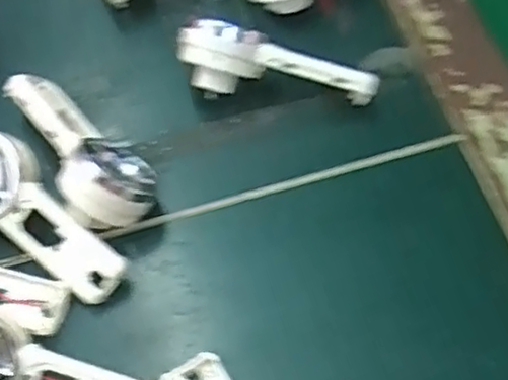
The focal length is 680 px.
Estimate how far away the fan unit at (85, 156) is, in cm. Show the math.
Edges: (5, 83), (142, 220)
Physical size: about 8.9 cm
Size in the image = sqrt((142 - 5)^2 + (220 - 83)^2) = 194 px
Distance from the camera = focal length * physical size / size in the image = 680 * 8.9 / 194 = 31.2 cm
